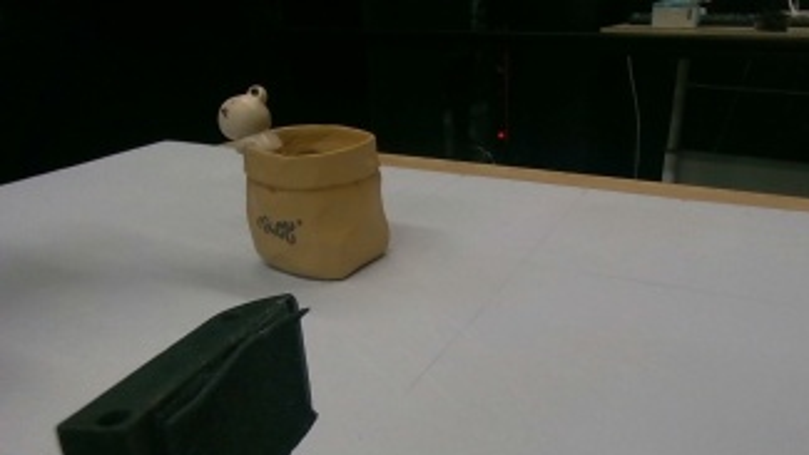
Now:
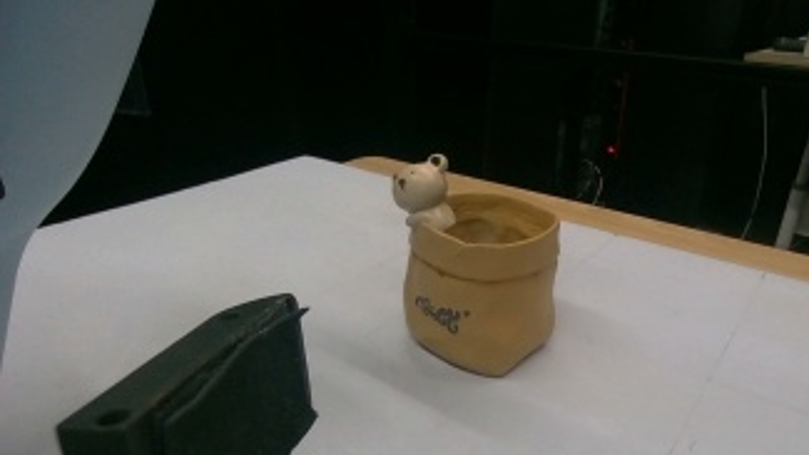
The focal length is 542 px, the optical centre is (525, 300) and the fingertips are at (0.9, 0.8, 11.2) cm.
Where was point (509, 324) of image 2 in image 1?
[339, 227]
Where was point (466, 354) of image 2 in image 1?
[307, 262]
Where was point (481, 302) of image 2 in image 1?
[310, 209]
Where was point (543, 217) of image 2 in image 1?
[363, 137]
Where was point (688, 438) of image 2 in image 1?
[496, 301]
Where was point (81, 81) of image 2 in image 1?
out of view
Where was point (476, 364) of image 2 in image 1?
[318, 270]
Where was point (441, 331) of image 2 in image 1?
[283, 246]
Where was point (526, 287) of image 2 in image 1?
[350, 194]
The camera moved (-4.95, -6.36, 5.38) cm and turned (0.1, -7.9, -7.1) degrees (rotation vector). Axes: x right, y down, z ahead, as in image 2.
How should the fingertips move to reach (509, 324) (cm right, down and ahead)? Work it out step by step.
Match in image 1: (339, 227)
Lens distortion: small
Without the rotation = (339, 227) rotated by (-0.1, 7.9, 7.1) degrees = (429, 213)
Disparity in y = 213 - 324 = -111 px
Pixels from centre = 213 - 300 = -87 px
Depth = (focal length * move down - pixels from centre * move ahead) / disparity = (542 * (-6.36) - (-87) * 5.38) / (-111) = (-3447.12 - (-468.06)) / (-111) = -2979.06 / (-111) = 26.8 cm
Right of the camera = (x - centre x) * depth / focal length = (509 - 525) * 26.8 / 542 = -0.8 cm
Down from the camera = (y - centre y) * depth / focal length = (324 - 300) * 26.8 / 542 = 1.2 cm
From the fingertips = (right, down, depth) - fingertips = (-0.8, 1.2, 26.8) - (0.9, 0.8, 11.2) = (-1.7, 0.4, 15.6) cm
Is that point where the fingertips would close? no
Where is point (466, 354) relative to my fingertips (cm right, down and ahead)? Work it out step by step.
Match in image 1: (307, 262)
Lens distortion: small
Without the rotation = (307, 262) rotated by (-0.1, 7.9, 7.1) degrees = (396, 244)
Disparity in y = 244 - 354 = -110 px
Pixels from centre = 244 - 300 = -56 px
Depth = (focal length * move down - pixels from centre * move ahead) / disparity = (542 * (-6.36) - (-56) * 5.38) / (-110) = (-3447.12 - (-301.28)) / (-110) = -3145.84 / (-110) = 28.6 cm
Right of the camera = (x - centre x) * depth / focal length = (466 - 525) * 28.6 / 542 = -3.1 cm
Down from the camera = (y - centre y) * depth / focal length = (354 - 300) * 28.6 / 542 = 2.8 cm
From the fingertips = (right, down, depth) - fingertips = (-3.1, 2.8, 28.6) - (0.9, 0.8, 11.2) = (-4.0, 2.0, 17.4) cm
Is that point where the fingertips would close? no
